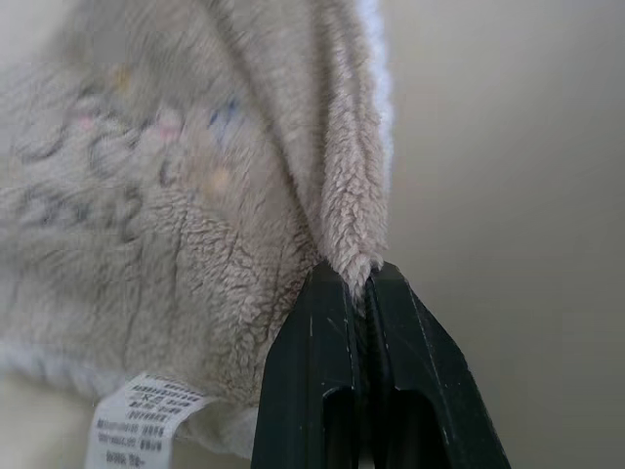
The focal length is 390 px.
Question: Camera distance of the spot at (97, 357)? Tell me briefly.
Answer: The depth of the spot at (97, 357) is 3.7 inches.

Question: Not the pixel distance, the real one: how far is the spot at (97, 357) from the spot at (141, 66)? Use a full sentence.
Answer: The distance of the spot at (97, 357) from the spot at (141, 66) is about 3.3 inches.

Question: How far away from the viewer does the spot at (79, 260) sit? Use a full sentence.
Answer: The image puts the spot at (79, 260) at a depth of 4.0 inches.

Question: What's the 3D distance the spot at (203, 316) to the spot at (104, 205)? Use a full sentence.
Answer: A string stretched from the spot at (203, 316) to the spot at (104, 205) would measure 1.7 inches.

